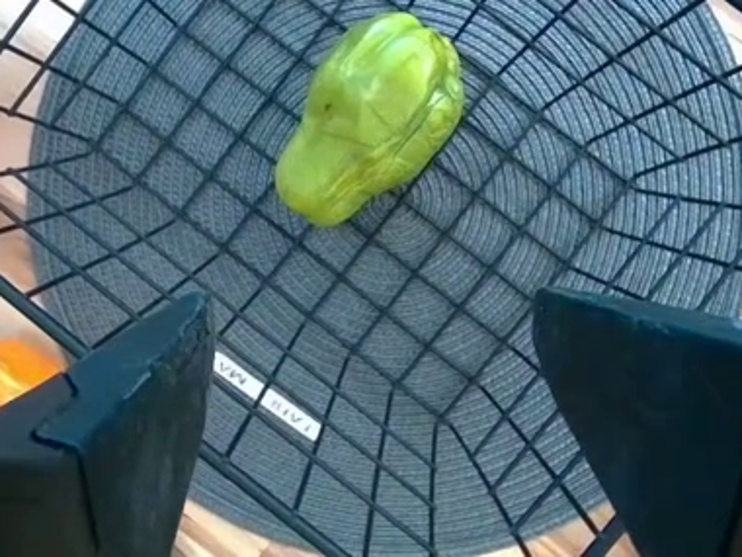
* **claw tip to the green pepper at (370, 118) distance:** 17.0cm
